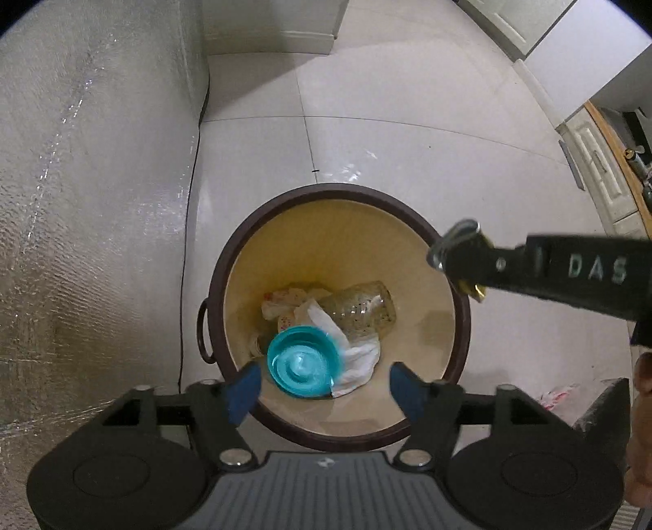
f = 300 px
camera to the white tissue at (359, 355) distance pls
It's 16.1 in away.

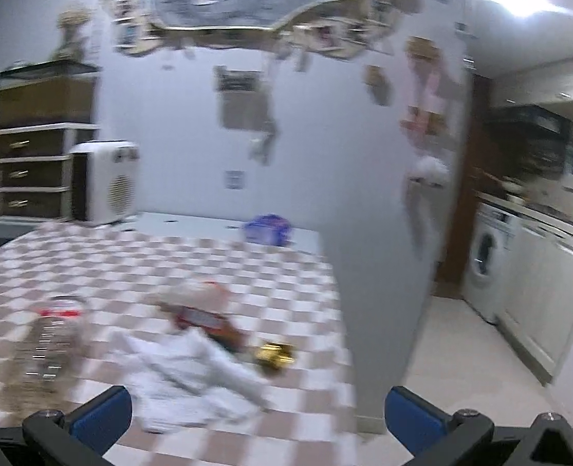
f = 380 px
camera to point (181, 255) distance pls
It's 31.2 in away.

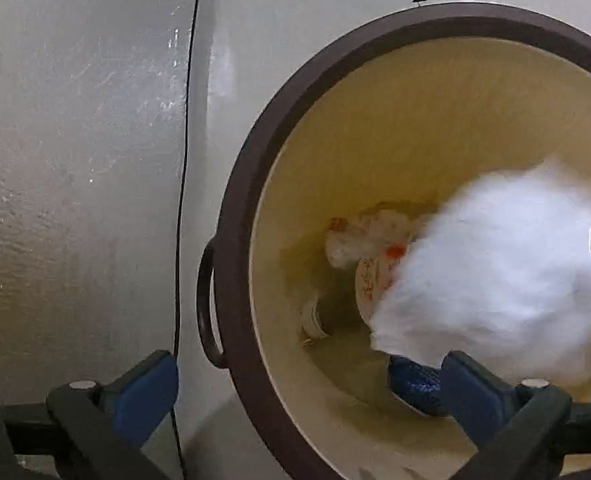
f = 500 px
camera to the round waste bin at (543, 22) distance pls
It's 8.0 in away.

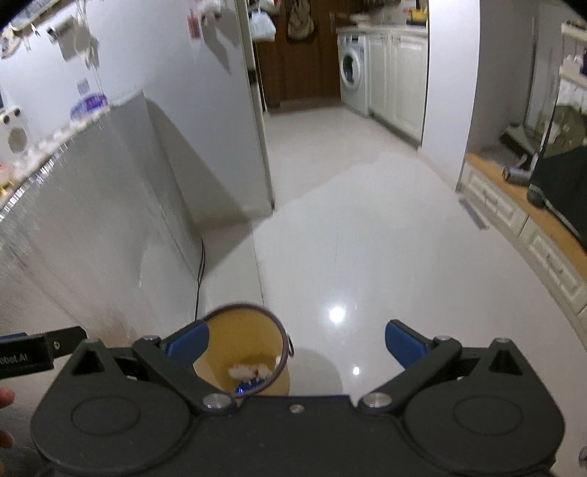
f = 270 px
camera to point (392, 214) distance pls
It's 50.8 in away.

